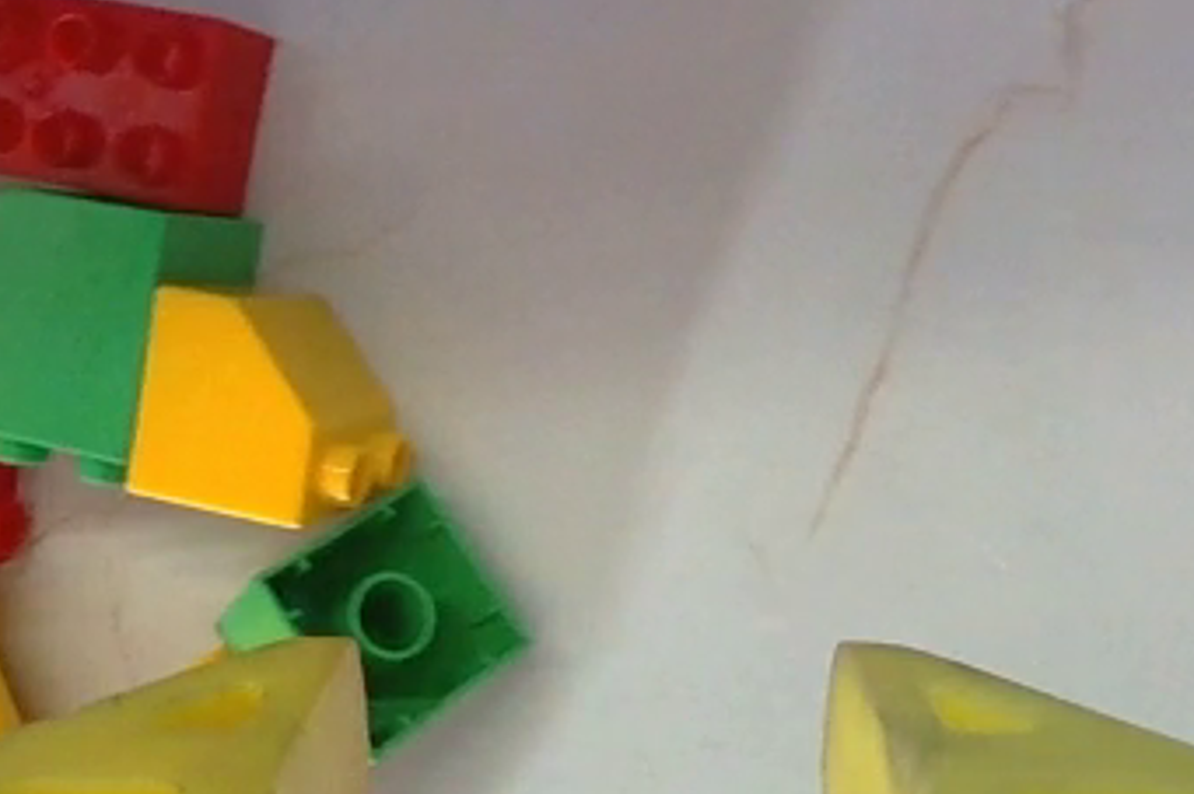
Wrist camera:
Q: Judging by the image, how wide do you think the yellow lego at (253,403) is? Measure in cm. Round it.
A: 4 centimeters
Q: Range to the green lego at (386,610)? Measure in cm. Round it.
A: 21 centimeters
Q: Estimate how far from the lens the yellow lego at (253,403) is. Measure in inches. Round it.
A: 8 inches
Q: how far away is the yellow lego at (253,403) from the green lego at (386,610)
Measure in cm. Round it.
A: 4 centimeters
